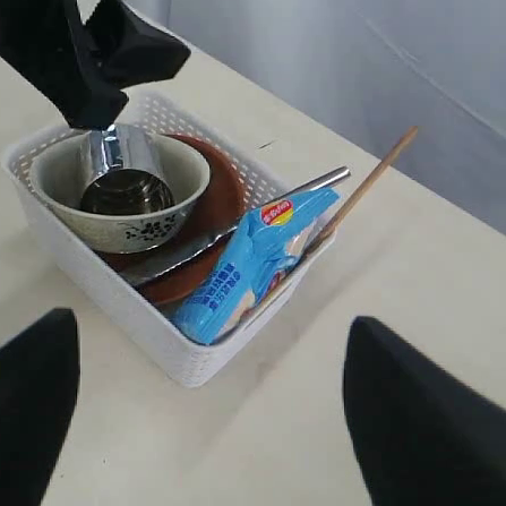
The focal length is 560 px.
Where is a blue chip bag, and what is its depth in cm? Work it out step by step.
Pixel: (266, 245)
Edges: (198, 342), (303, 192)
Size in pixels = √((303 - 198)² + (342 - 192)²) = 183 px
True size ≈ 11.1 cm
Depth = focal length × true size / size in pixels = 560 × 11.1 / 183 = 34.0 cm
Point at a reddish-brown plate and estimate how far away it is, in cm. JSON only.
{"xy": [219, 206], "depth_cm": 42.5}
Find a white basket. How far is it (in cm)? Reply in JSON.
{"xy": [191, 363], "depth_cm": 35.7}
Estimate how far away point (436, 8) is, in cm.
72.0
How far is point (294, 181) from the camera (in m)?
0.541
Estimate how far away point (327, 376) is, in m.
0.422
